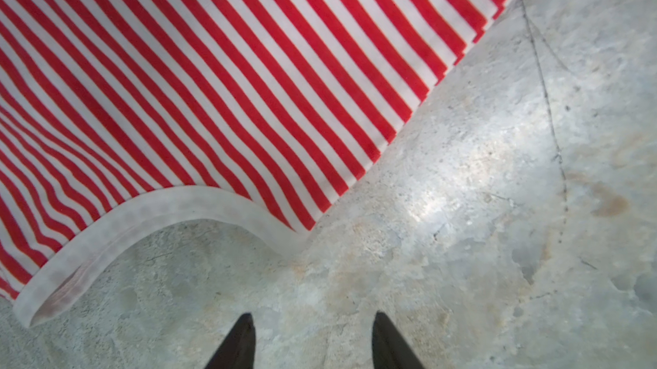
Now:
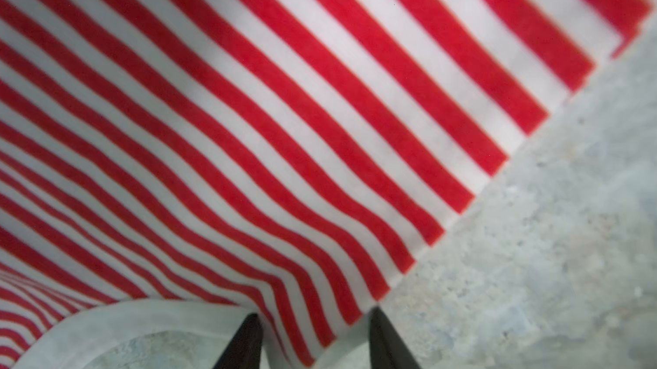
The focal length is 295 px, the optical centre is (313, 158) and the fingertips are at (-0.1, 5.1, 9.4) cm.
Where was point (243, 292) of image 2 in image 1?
[253, 186]
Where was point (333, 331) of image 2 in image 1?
[312, 217]
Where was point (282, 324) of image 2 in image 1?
[273, 212]
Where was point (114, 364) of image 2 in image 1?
[143, 258]
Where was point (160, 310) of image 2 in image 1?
[204, 195]
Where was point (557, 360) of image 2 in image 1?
[469, 262]
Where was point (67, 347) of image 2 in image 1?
[119, 227]
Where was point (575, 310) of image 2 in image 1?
[477, 216]
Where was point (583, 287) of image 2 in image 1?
[479, 198]
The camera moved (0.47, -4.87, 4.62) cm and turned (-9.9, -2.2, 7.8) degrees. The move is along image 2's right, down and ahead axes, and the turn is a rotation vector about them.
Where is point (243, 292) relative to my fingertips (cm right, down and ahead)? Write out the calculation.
In image 1: (253, 186)
Lens distortion: small
Corrected for the turn = (253, 186) rotated by (9.9, 2.2, -7.8) degrees = (266, 142)
Parallax in y = 142 - 292 = -150 px
Pixels from centre = 142 - 158 = -16 px
Depth = (focal length * move down - pixels from centre * move ahead) / parallax = (295 * (-4.87) - (-16) * 4.62) / (-150) = (-1436.65 - (-73.92)) / (-150) = -1362.73 / (-150) = 9.1 cm
Right of the camera ~ -2.2 cm
Down from the camera ~ 3.9 cm
Offset = (right, down, depth) - fingertips = (-2.2, 3.9, 9.1) - (-0.1, 5.1, 9.4) = (-2.1, -1.2, -0.3) cm
Would the fingertips close on that exact spot? maybe
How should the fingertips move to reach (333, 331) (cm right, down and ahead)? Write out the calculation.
In image 1: (312, 217)
Lens distortion: small
Corrected for the turn = (312, 217) rotated by (9.9, 2.2, -7.8) degrees = (328, 164)
Parallax in y = 164 - 331 = -167 px
Pixels from centre = 164 - 158 = 6 px
Depth = (focal length * move down - pixels from centre * move ahead) / parallax = (295 * (-4.87) - 6 * 4.62) / (-167) = (-1436.65 - 27.72) / (-167) = -1464.37 / (-167) = 8.8 cm
Right of the camera ~ 0.6 cm
Down from the camera ~ 4.9 cm
Offset = (right, down, depth) - fingertips = (0.6, 4.9, 8.8) - (-0.1, 5.1, 9.4) = (0.7, -0.2, -0.6) cm
Would the fingertips close on that exact spot? yes
